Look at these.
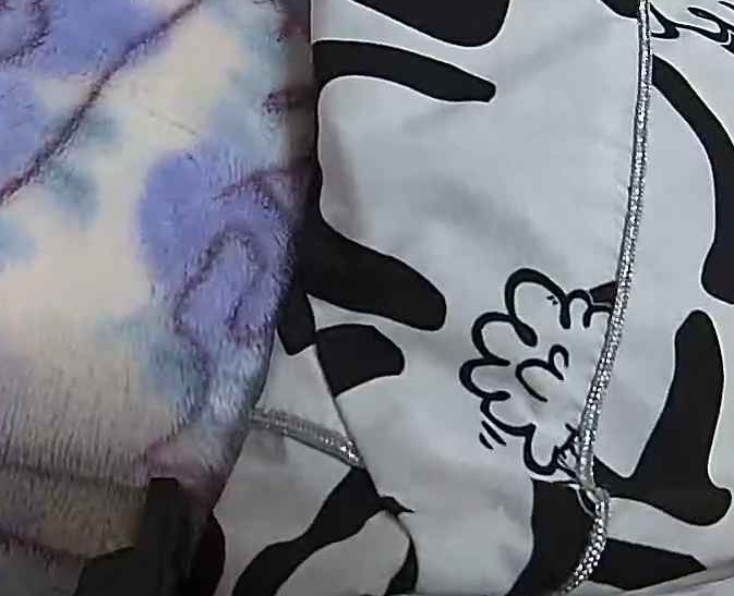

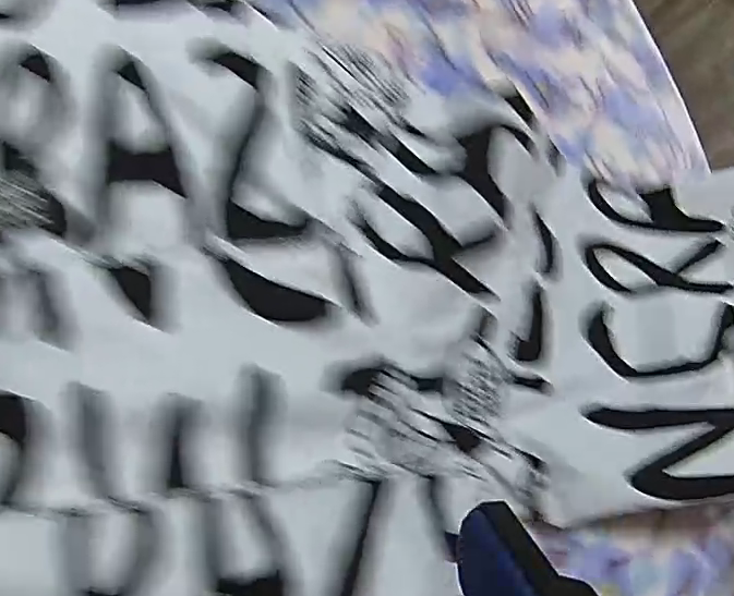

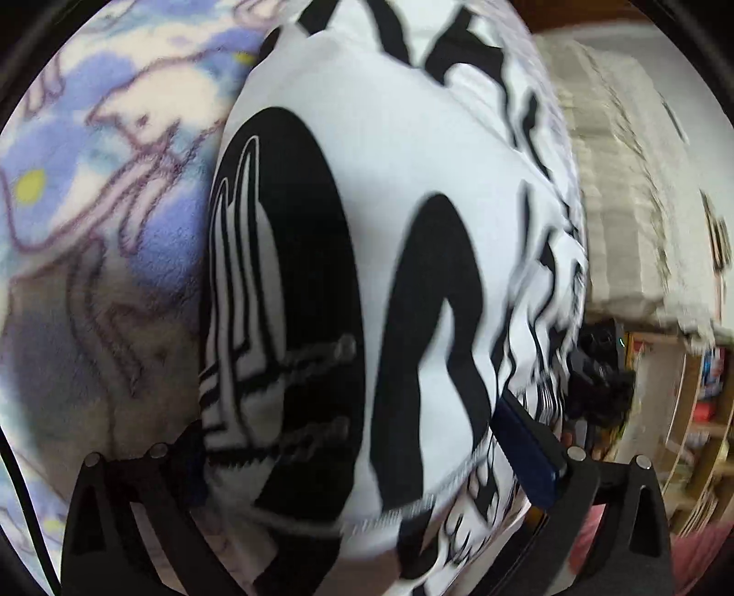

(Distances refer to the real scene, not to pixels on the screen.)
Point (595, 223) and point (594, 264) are 16.1 cm apart.
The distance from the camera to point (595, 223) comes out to 77.9 cm.
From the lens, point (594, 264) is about 80.8 cm away.
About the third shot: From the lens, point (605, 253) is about 77.8 cm away.
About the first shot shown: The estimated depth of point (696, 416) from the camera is 11.7 cm.
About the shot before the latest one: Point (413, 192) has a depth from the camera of 34.4 cm.
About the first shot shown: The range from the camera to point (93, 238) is 11.4 cm.
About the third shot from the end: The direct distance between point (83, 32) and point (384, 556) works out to 11.5 cm.
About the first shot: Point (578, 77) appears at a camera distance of 12.5 cm.
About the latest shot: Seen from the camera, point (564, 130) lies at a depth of 39.3 cm.
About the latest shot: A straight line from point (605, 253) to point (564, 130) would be 64.6 cm long.
